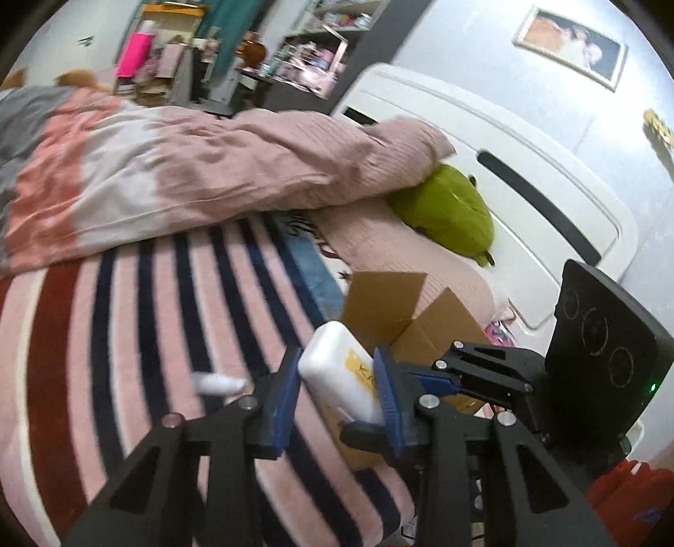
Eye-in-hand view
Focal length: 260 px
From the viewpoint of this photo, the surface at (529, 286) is 62 cm away.
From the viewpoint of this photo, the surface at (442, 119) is 83 cm away.
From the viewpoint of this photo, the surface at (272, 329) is 37 cm away.
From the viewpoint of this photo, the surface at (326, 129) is 47 cm away.
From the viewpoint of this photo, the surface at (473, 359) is 14 cm away.
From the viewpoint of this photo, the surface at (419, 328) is 35 cm away.
